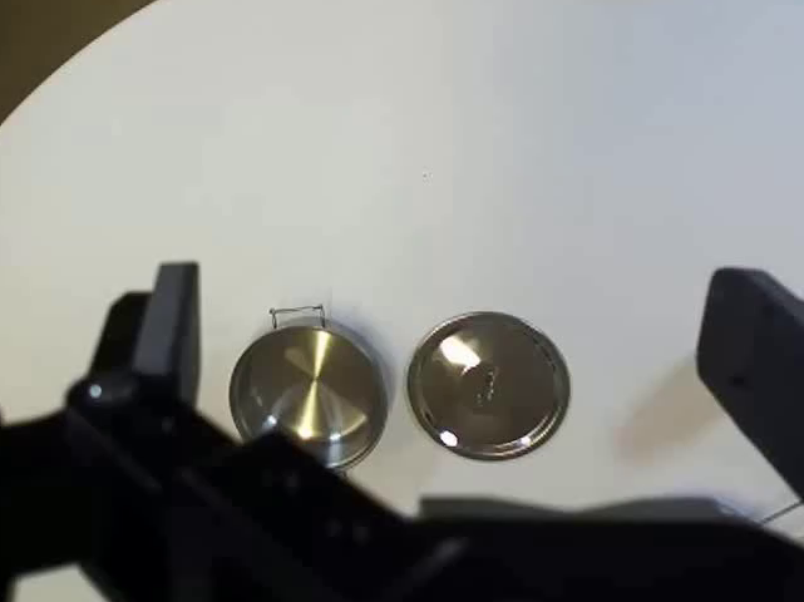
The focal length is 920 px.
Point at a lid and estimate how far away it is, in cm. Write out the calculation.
Pixel: (487, 375)
Opposite edges: (421, 344), (554, 429)
Span in the image = √((554 - 421)² + (429 - 344)²) = 158 px
Real span ≈ 9.9 cm
Distance from the camera = focal length · real span / span in the image = 920 · 9.9 / 158 = 57.6 cm
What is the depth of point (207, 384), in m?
0.637
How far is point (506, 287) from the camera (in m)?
0.578
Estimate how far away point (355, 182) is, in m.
0.587
